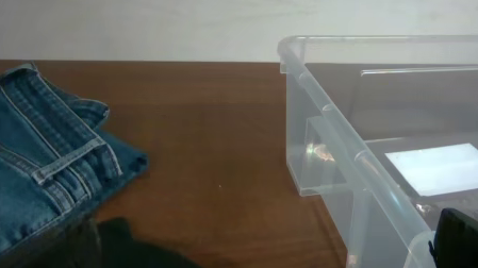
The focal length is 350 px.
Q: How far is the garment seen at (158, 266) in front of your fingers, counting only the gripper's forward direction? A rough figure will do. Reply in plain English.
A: The remaining forward travel before the fingers are even with the garment seen at (158, 266) is 0.11 metres.
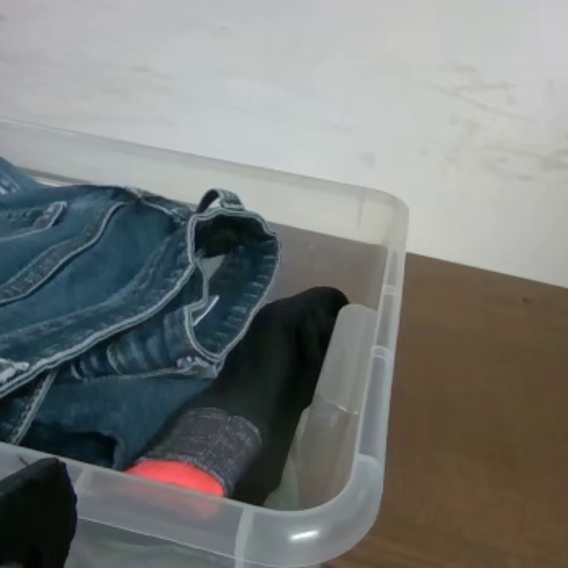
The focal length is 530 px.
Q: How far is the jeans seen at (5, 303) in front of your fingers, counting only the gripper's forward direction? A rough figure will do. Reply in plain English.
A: The remaining forward travel before the fingers are even with the jeans seen at (5, 303) is 0.14 metres.
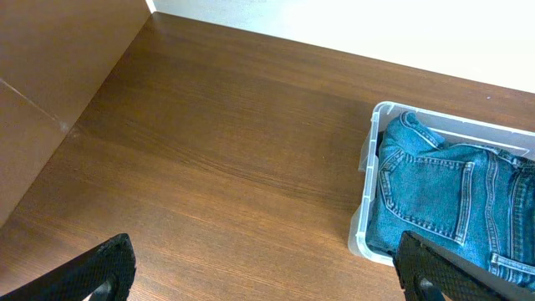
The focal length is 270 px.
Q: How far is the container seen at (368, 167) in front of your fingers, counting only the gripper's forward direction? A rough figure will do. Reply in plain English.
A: The remaining forward travel before the fingers are even with the container seen at (368, 167) is 0.31 metres.
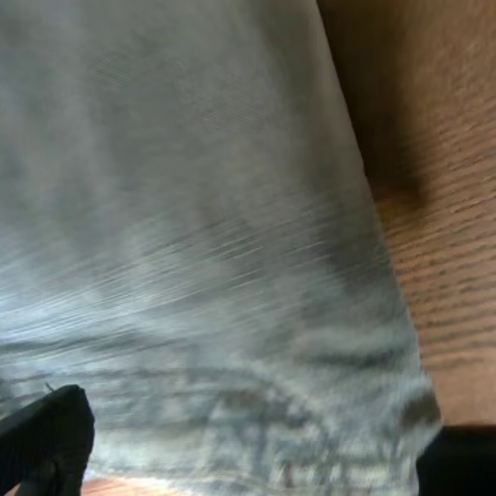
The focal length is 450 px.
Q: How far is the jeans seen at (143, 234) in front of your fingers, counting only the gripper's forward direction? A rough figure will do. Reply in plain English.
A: The remaining forward travel before the fingers are even with the jeans seen at (143, 234) is 0.09 metres.
